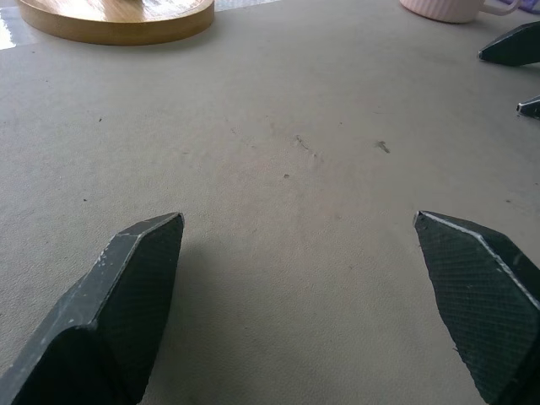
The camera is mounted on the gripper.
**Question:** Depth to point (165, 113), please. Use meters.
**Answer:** 0.154 m.

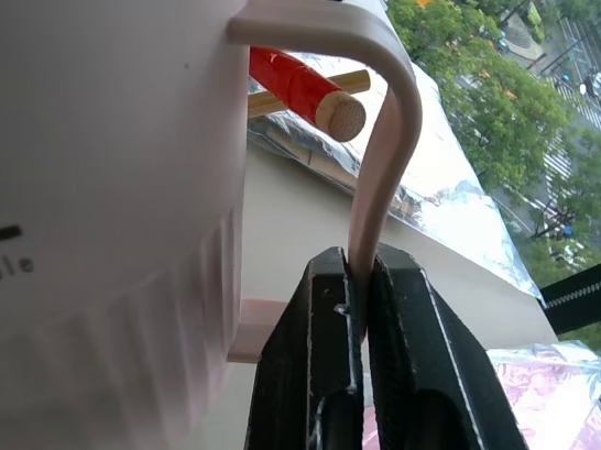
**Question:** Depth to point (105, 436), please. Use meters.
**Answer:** 0.096 m.

